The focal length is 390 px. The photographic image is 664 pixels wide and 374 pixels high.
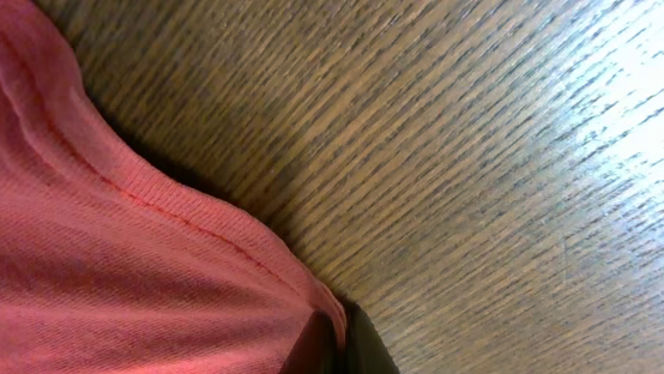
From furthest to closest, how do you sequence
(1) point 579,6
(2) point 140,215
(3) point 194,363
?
(3) point 194,363, (2) point 140,215, (1) point 579,6

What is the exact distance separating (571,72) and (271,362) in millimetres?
95

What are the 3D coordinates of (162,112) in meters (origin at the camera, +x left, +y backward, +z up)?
(0.032, -0.075, 0.014)

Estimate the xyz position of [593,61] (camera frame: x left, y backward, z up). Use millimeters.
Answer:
(-45, -66, 22)

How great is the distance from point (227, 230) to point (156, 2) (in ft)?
0.147

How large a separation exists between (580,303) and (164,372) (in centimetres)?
10.8

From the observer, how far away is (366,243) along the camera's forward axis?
0.280ft

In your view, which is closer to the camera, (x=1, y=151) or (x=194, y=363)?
(x=1, y=151)

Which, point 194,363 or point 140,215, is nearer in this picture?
point 140,215

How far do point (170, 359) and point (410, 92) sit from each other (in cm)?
9.1

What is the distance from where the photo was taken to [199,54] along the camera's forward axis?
0.070m

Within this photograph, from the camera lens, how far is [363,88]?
0.232ft

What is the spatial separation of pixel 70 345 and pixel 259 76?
0.091 m

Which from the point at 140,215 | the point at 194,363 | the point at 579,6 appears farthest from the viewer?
the point at 194,363

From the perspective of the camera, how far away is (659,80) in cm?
6.7

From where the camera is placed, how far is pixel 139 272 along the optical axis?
3.61 inches

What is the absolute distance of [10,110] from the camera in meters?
0.075

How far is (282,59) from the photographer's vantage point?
69 millimetres

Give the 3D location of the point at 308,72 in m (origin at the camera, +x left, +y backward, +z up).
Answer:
(0.004, -0.070, 0.021)

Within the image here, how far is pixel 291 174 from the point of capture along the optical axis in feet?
0.260

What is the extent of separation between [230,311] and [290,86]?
0.056 meters

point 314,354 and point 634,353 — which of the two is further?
point 634,353

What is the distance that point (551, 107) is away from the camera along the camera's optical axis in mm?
70
